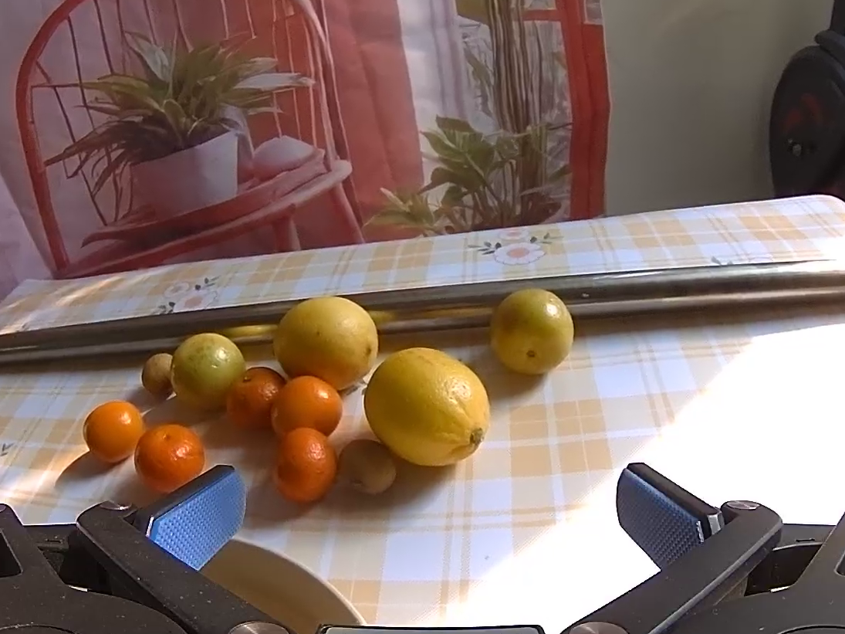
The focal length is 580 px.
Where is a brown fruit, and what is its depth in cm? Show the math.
Location: (368, 466)
Edge pixels: (341, 452), (394, 479)
Size in the image = sqrt((394 - 341)^2 + (479 - 452)^2) = 59 px
True size: about 2.8 cm
Distance from the camera = focal length * true size / size in the image = 580 * 2.8 / 59 = 27.5 cm
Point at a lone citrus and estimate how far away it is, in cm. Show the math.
Location: (532, 331)
Edge pixels: (531, 288), (531, 376)
Size in the image = 376 - 288 = 88 px
True size: about 4.8 cm
Distance from the camera = focal length * true size / size in the image = 580 * 4.8 / 88 = 31.6 cm
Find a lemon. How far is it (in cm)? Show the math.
Location: (426, 407)
Edge pixels: (370, 378), (484, 438)
Size in the image = sqrt((484 - 370)^2 + (438 - 378)^2) = 129 px
True size: about 6.1 cm
Distance from the camera = focal length * true size / size in the image = 580 * 6.1 / 129 = 27.4 cm
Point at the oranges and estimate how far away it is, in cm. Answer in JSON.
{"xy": [169, 457], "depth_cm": 27.4}
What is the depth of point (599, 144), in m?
0.987
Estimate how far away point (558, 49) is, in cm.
84.1
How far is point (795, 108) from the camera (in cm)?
101.2
